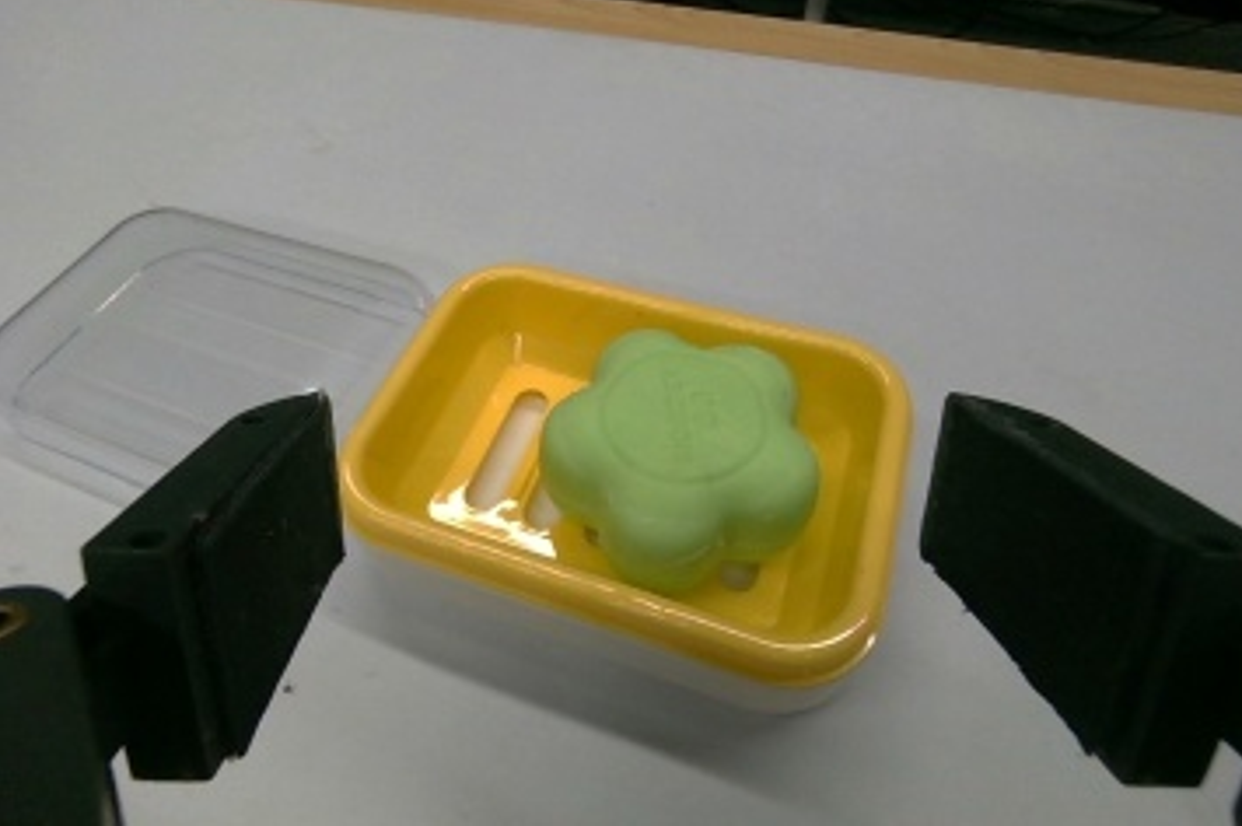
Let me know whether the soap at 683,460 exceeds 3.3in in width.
No.
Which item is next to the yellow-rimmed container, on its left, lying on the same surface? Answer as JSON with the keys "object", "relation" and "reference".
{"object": "clear plastic lid", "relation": "next to", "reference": "yellow-rimmed container"}
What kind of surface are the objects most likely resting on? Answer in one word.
Table
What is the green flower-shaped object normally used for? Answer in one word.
Washing
